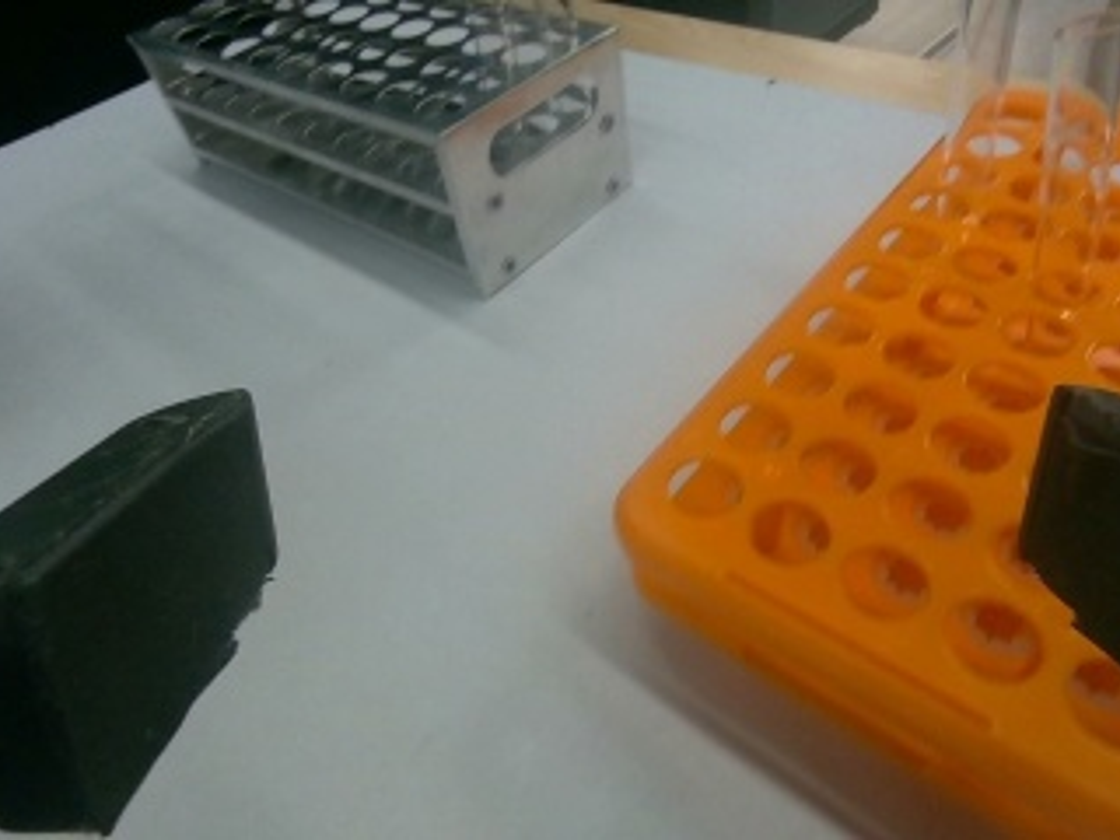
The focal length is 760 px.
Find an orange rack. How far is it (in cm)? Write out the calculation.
Pixel: (1006, 421)
Edges: (893, 754), (1078, 101)
Size in the image = √((1078 - 893)² + (754 - 101)²) = 679 px
Physical size ≈ 15.8 cm
Distance from the camera = focal length · physical size / size in the image = 760 · 15.8 / 679 = 17.7 cm
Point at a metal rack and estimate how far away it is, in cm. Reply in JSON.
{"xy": [411, 106], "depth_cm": 28.4}
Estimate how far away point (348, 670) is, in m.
0.212
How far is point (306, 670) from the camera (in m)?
0.214
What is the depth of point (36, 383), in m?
0.318
